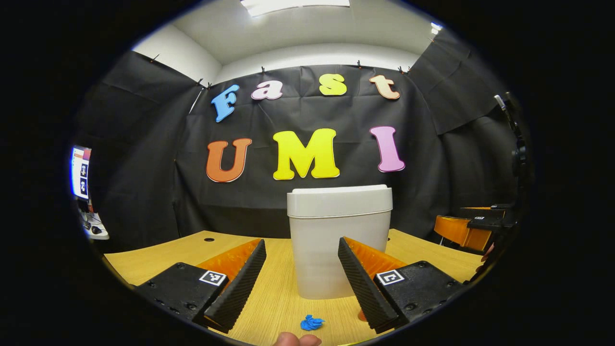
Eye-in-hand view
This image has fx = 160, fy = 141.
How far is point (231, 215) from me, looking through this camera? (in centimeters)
77.2
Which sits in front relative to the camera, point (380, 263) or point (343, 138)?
point (380, 263)
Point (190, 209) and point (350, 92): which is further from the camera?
point (350, 92)
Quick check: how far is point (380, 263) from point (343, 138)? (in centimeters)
83.0
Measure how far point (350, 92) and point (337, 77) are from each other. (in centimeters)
19.8
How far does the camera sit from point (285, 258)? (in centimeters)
49.7
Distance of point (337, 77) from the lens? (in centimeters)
91.7
